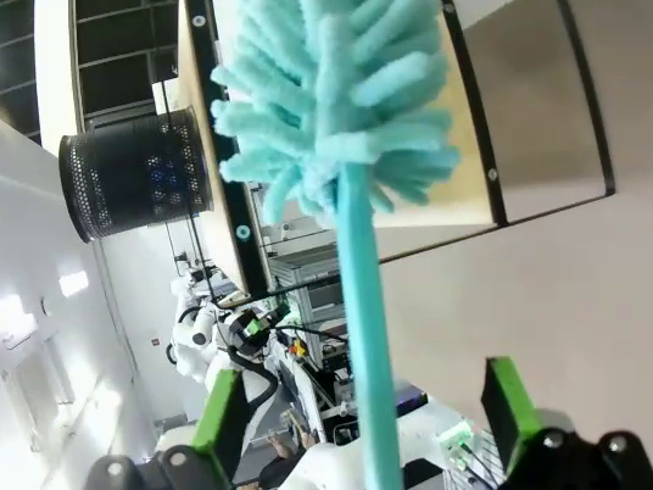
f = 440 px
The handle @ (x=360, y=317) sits 13.1 cm from the camera.
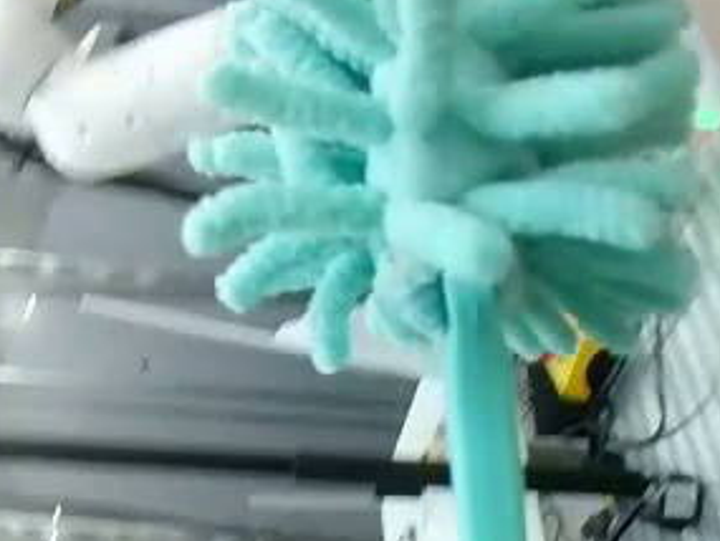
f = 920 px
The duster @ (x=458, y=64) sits 14.0 cm from the camera.
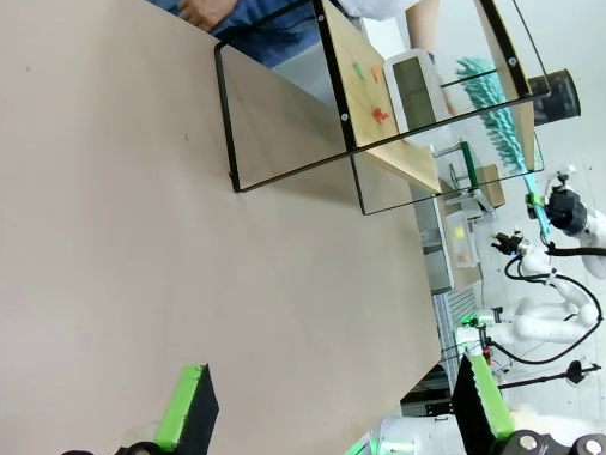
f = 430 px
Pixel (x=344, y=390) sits 62.4 cm from the camera.
